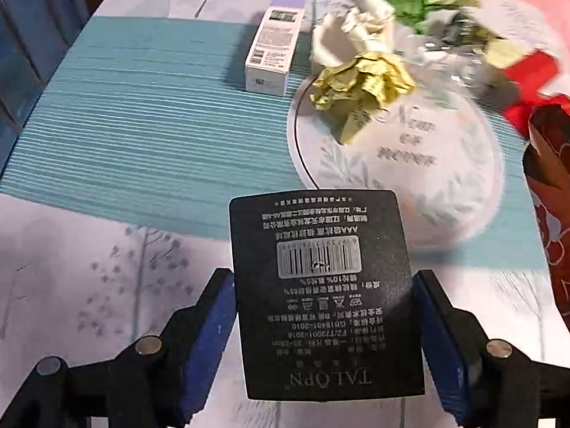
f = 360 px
the black card width (real):
5.3 cm
depth to the black card:
10.1 cm
